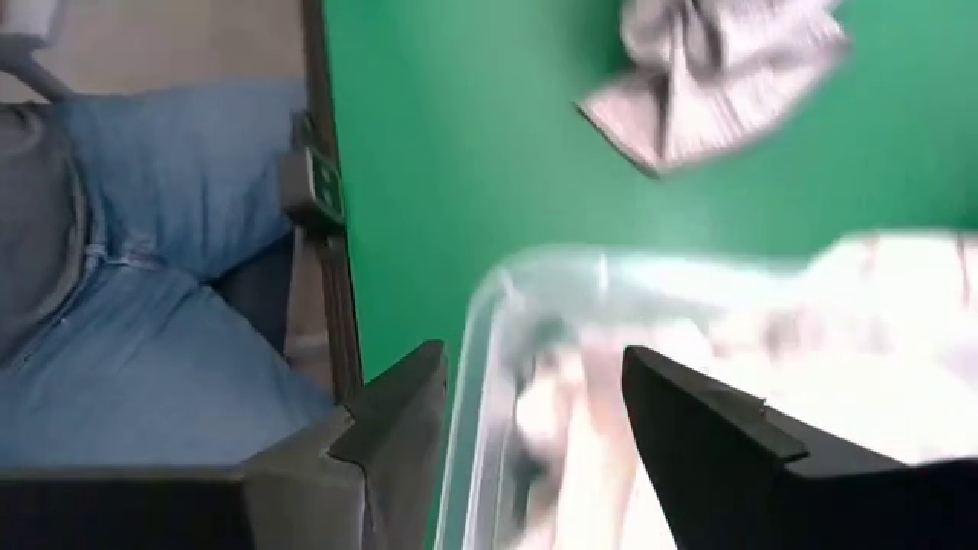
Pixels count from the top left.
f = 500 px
Query: From the wrist cam's point of view, where is the grey waffle towel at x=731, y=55 relative to the gripper's aim, horizontally and vertically?
Result: You'd go 17.2 centimeters to the right and 8.2 centimeters up.
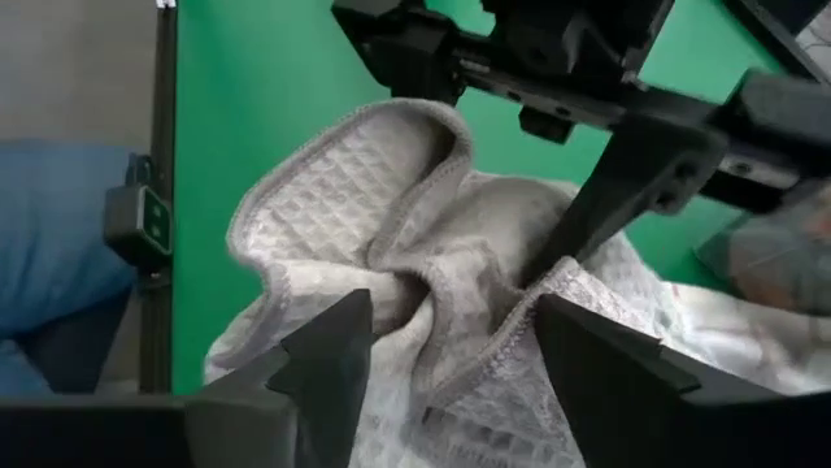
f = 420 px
Query: From the wrist cam's point of view, where is the pale grey waffle-weave towel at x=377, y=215 relative to the gripper's aim, horizontally and vertically?
Result: You'd go 2.5 centimeters to the left and 0.9 centimeters up.
